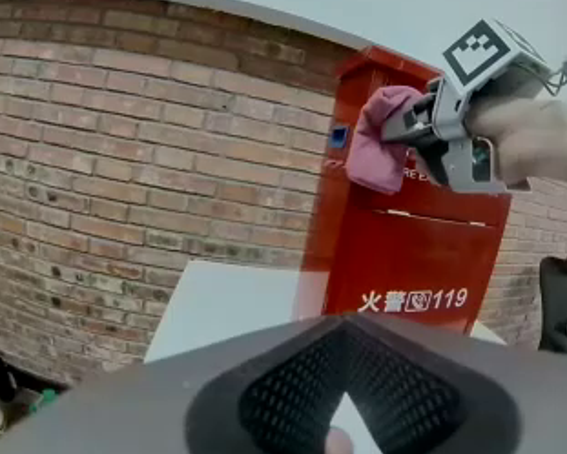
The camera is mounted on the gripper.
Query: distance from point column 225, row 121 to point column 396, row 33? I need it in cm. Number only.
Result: 52.2
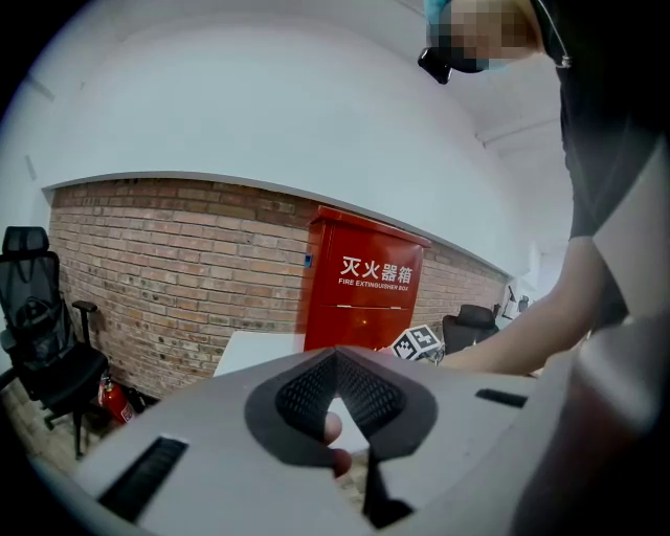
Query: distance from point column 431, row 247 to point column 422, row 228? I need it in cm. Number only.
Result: 30.7
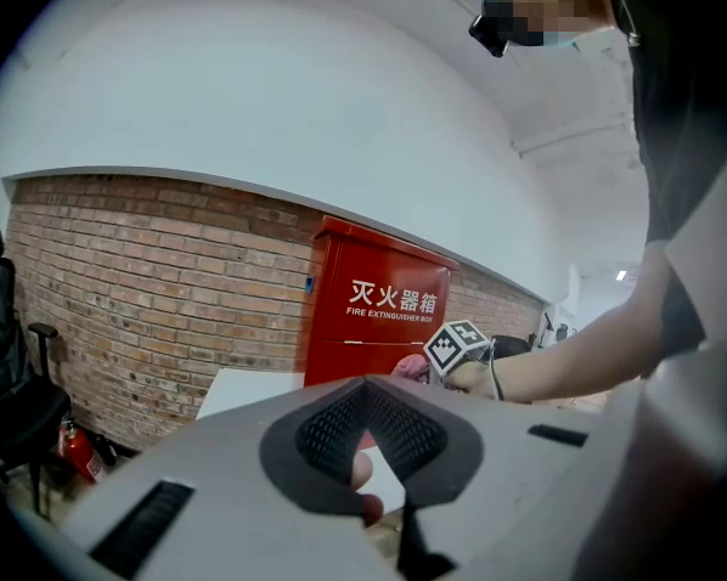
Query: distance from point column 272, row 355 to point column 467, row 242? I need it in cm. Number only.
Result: 112.1
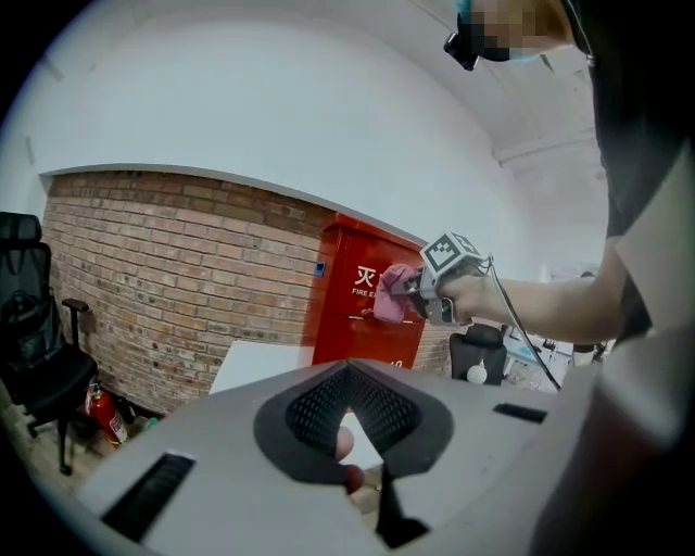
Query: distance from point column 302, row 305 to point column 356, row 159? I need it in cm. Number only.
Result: 73.0
